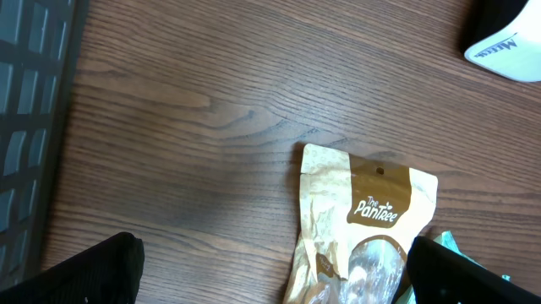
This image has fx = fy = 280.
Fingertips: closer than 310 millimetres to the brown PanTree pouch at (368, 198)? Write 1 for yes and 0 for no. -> 1
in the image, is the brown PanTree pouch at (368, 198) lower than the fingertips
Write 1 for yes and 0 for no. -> 0
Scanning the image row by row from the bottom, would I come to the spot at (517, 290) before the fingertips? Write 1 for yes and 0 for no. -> 1
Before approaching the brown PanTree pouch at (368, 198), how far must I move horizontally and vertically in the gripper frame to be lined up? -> right: 84 millimetres and down: 67 millimetres
